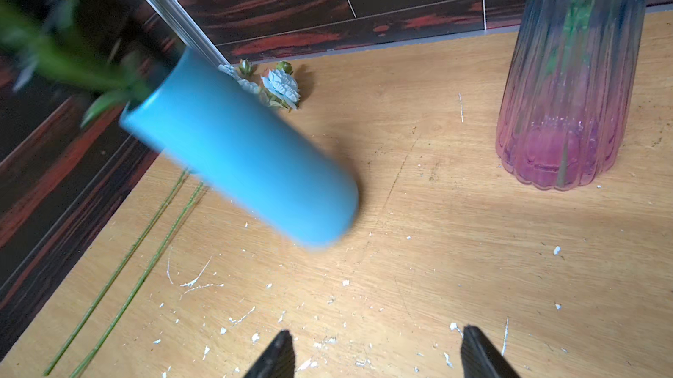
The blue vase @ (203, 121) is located 20 cm from the end effector's fingertips.
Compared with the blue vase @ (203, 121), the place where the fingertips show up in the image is lower.
